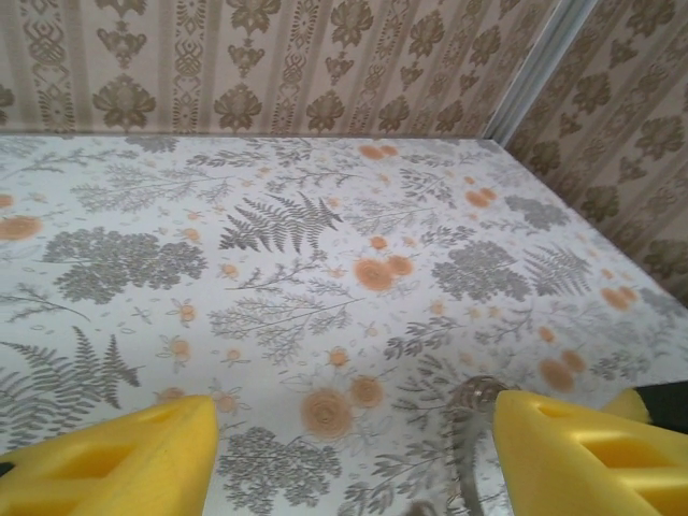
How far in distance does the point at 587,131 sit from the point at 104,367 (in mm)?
825

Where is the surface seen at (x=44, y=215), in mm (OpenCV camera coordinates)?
(-277, -39, 379)

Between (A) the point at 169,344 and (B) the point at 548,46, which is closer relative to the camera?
(A) the point at 169,344

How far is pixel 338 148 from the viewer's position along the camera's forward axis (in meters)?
0.634

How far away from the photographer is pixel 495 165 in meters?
0.773

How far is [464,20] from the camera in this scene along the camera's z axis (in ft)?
2.173

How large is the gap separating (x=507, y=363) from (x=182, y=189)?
0.396m

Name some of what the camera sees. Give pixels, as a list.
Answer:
- silvery coiled strip [472,431]

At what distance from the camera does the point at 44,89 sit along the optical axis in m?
0.454

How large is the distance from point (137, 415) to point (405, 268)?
16.63 inches

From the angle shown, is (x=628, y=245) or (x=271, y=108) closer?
(x=271, y=108)

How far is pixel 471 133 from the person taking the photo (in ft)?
2.903

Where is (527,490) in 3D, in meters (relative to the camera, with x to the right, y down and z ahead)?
(0.034, 0.044, 0.079)

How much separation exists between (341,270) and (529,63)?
632 millimetres

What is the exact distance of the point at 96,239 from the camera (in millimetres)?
379

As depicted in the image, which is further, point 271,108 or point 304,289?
point 271,108

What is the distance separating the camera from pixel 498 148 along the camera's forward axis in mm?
835

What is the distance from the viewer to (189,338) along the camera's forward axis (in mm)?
340
